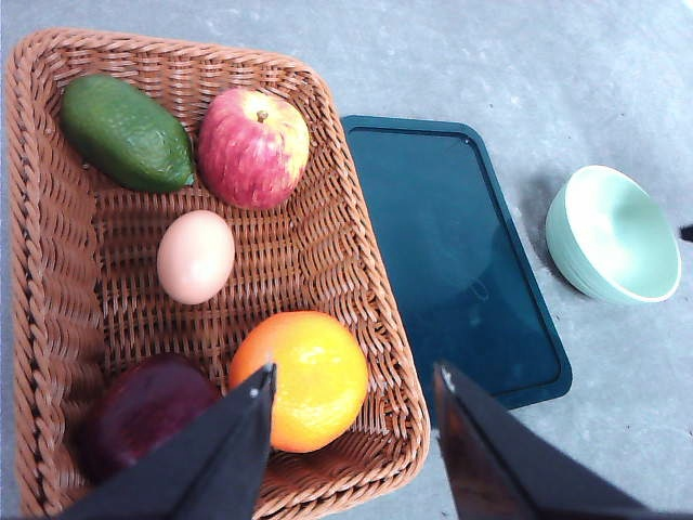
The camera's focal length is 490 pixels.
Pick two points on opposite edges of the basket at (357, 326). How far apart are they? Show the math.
Actual size ≈ 20.0 cm
Edges: (11, 279), (385, 267)
Apparent size = √((385 − 11)² + (279 − 267)²) = 374 px
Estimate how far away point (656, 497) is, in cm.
41.1
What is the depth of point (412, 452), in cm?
27.3
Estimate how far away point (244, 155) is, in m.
0.300
